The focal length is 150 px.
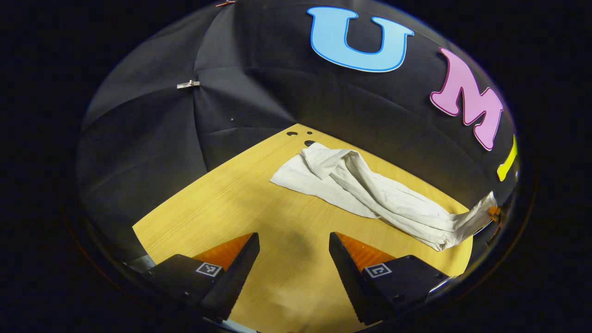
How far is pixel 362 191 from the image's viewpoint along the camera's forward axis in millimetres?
373

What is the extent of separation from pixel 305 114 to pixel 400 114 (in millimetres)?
392

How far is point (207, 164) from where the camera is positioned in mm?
669

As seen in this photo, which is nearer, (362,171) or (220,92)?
(362,171)

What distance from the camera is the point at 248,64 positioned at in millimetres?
463

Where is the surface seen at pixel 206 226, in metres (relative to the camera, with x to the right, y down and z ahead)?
(-0.192, 0.140, 0.252)

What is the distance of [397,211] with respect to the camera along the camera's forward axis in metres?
0.354

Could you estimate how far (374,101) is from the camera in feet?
1.258

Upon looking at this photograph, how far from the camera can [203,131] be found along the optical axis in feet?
1.853

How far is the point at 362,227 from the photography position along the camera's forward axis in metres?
0.309

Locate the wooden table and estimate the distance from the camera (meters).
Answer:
[231, 203], 0.313 meters

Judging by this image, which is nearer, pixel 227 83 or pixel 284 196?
pixel 284 196

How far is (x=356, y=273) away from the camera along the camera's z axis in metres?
0.072

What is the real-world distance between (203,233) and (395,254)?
45.4 cm

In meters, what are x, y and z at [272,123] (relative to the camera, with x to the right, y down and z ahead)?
(-0.111, -0.248, 0.675)

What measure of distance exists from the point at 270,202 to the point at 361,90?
46.4 centimetres

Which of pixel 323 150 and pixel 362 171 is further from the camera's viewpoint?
pixel 323 150

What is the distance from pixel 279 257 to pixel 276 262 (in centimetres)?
1.3
